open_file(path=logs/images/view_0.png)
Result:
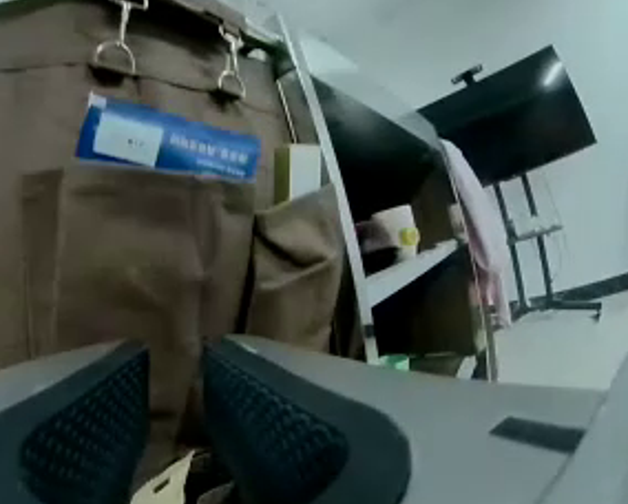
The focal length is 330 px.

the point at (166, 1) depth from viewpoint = 7.2 inches
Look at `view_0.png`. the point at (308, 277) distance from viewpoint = 8.7 inches
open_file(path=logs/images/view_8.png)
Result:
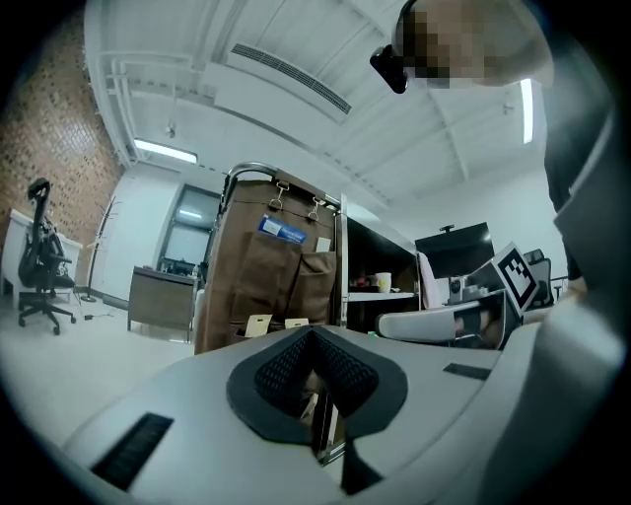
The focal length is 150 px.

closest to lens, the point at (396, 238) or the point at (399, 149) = The point at (396, 238)
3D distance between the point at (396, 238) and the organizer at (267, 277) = 26.5 inches
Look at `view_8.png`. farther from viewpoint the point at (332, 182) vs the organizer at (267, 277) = The point at (332, 182)
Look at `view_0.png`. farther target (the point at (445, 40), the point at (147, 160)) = The point at (445, 40)
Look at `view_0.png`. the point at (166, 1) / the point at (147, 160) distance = 5.7 inches
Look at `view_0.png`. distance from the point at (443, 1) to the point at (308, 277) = 156.6 inches
